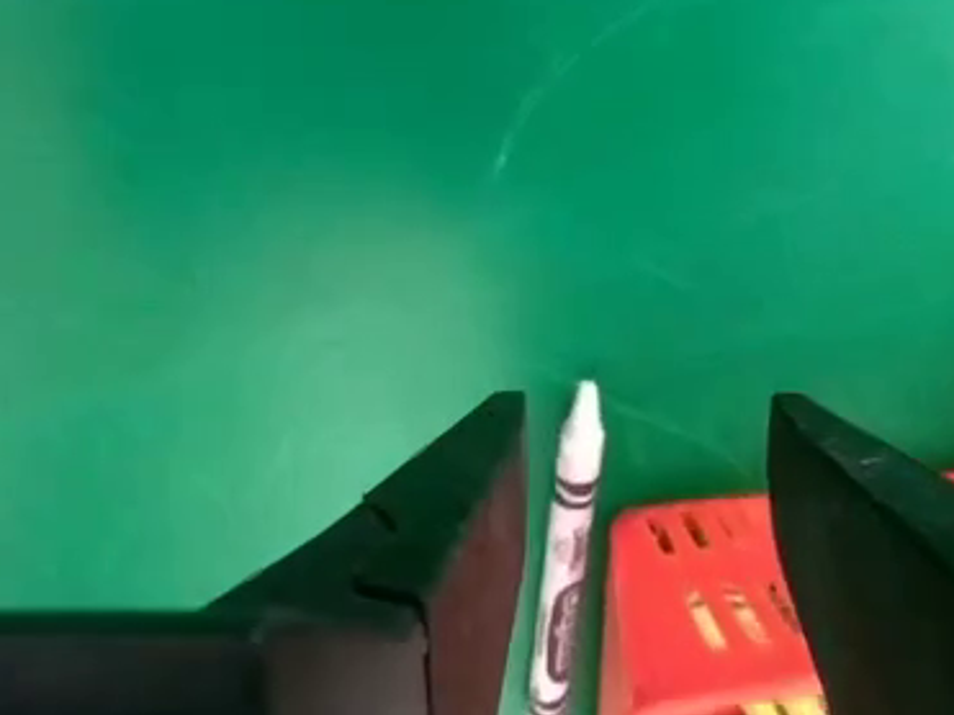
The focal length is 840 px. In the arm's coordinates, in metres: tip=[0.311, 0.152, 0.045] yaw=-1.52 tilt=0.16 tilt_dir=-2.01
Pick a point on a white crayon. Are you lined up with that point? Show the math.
White crayon: pixel (569, 549)
Spot straight below the gripper: (607, 287)
Error right in the image ≈ -0.008 m
Error up in the image ≈ -0.055 m
Image right, in the arm's axes = (cos(yaw), sin(yaw)) = (cos(-1.52), sin(-1.52)) = (0.051, -0.999)
Image up, in the arm's axes = (-sin(yaw), cos(yaw)) = (0.999, 0.051)
Move = error right · image right + error up · image up = -0.008 · (0.051, -0.999) + (-0.055) · (0.999, 0.051) = (-0.055, 0.005) m
New position = tip + move = (0.311, 0.152) + (-0.055, 0.005) = (0.256, 0.157) m
Length of the move = √((-0.055)² + 0.005²) = 0.055 m
Lined up (within 0.02 m)? 0.055 ≥ 0.02, so no
